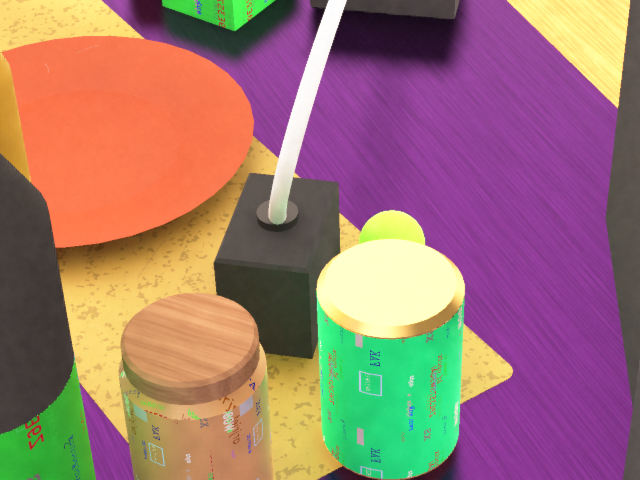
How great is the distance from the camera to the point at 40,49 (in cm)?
113.5

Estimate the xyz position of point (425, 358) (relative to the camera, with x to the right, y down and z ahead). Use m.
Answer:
(0.052, 0.058, 0.775)

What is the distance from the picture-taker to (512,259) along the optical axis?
967 mm

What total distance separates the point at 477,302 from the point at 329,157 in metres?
0.171

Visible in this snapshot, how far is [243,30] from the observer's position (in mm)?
1178

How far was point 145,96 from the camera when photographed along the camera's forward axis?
1.104m

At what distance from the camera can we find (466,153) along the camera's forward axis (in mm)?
1052

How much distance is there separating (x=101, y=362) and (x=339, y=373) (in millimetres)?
177

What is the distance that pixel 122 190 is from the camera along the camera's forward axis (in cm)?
102.3

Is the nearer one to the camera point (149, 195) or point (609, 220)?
point (609, 220)

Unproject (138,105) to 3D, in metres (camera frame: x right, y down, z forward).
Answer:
(-0.126, -0.094, 1.098)

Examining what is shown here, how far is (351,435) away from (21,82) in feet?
1.415

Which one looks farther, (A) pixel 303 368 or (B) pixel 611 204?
(A) pixel 303 368

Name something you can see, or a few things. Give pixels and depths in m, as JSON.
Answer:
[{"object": "jar", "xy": [196, 391], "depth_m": 0.716}]

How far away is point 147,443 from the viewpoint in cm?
74.4

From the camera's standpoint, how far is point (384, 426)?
800mm

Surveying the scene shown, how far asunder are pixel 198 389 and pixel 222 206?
1.023ft
